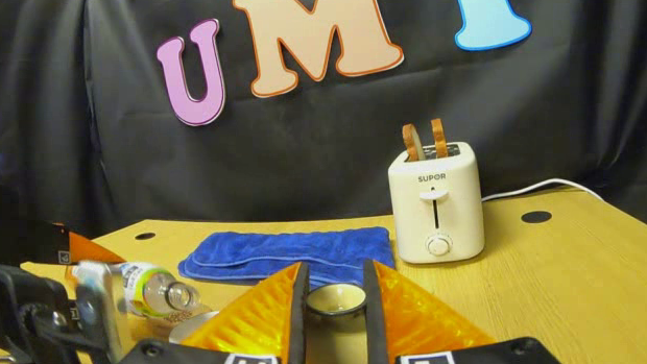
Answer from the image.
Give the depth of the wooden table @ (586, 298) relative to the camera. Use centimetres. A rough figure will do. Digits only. 26
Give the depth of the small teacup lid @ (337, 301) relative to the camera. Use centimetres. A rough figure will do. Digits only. 13
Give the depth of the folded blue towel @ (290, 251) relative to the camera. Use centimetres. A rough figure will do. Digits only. 51
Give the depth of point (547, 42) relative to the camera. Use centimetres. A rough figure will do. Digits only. 50
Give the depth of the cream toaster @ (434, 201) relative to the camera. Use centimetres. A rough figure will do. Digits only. 43
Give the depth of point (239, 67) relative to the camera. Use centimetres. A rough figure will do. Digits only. 80
